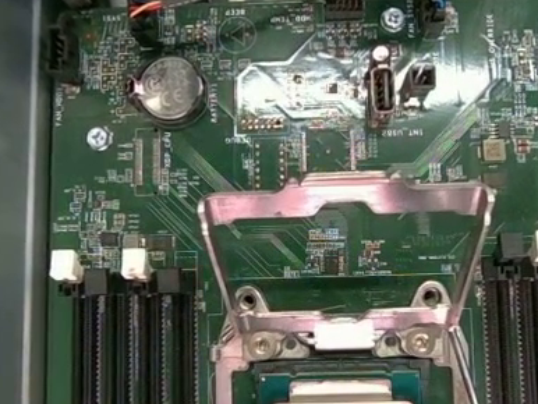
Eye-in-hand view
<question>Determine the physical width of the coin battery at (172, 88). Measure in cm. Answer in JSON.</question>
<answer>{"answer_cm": 2}</answer>
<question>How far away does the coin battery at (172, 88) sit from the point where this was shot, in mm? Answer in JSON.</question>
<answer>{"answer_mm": 170}</answer>
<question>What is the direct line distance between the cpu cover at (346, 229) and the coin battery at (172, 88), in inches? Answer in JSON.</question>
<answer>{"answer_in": 3}</answer>
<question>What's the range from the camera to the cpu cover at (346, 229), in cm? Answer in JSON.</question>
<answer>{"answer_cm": 17}</answer>
